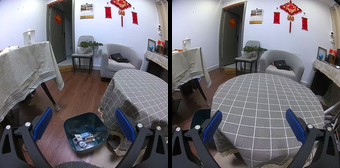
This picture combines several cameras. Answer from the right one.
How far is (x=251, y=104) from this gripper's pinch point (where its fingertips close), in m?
0.137

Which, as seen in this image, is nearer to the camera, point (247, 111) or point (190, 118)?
point (247, 111)

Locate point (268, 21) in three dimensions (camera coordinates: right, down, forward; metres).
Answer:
(0.295, -1.395, 1.361)

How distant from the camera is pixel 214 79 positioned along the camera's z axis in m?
1.599

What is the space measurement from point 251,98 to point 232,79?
0.195 metres

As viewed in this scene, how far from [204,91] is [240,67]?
3.884 ft

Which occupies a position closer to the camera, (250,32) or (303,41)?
(303,41)

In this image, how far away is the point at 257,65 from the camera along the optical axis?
189.9 centimetres

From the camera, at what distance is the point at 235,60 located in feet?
4.984

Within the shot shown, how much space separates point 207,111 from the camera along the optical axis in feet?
1.642

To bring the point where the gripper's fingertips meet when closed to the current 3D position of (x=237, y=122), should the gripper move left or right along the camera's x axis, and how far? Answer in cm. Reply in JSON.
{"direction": "left", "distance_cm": 4.6}

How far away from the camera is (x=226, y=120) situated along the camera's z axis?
19.2cm

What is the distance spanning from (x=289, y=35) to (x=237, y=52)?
2146 mm

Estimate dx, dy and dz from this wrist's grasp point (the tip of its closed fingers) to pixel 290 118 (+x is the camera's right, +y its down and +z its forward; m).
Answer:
(0.050, 0.004, -0.035)

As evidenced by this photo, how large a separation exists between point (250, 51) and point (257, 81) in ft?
3.862

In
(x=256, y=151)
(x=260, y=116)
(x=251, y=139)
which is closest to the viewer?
(x=256, y=151)

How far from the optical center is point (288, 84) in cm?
43.5

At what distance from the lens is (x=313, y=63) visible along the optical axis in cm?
132.7

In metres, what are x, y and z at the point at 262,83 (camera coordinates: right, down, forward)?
(0.035, -0.006, 0.414)

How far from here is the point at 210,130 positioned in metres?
0.067

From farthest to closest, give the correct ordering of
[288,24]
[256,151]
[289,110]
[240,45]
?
[240,45] > [288,24] > [256,151] > [289,110]

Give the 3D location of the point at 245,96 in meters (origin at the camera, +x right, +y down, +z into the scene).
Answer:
(-0.041, 0.049, 0.297)

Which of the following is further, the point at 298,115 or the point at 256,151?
the point at 298,115

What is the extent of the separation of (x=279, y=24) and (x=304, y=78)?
4.405 feet

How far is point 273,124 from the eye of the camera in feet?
0.641

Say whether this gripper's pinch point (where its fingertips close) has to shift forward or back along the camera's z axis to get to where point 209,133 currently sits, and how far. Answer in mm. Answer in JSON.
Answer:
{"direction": "back", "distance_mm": 66}

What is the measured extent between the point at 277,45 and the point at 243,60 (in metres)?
0.811
